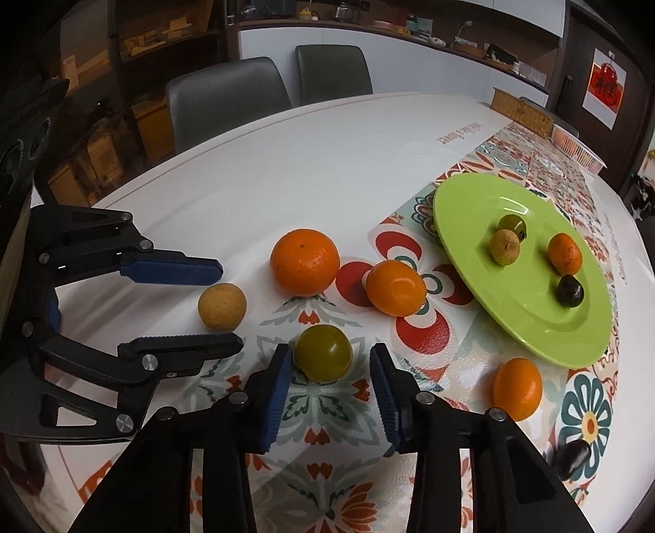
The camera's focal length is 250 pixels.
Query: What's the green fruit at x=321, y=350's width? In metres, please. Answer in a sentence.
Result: I'd estimate 0.028 m.
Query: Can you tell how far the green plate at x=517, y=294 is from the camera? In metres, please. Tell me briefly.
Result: Depth: 0.152 m.
